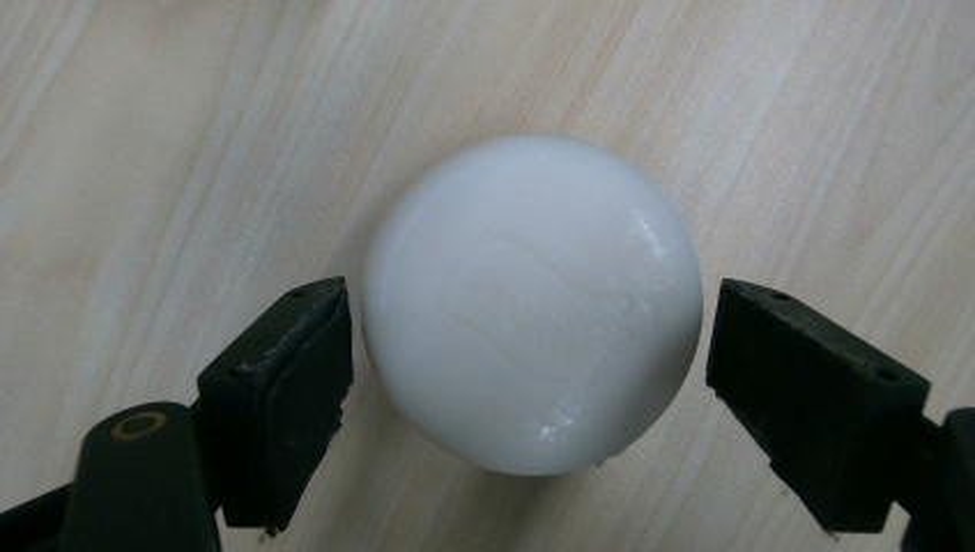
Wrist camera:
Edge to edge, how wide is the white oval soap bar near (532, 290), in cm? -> 6.3 cm
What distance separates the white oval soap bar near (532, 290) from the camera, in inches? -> 3.5 in
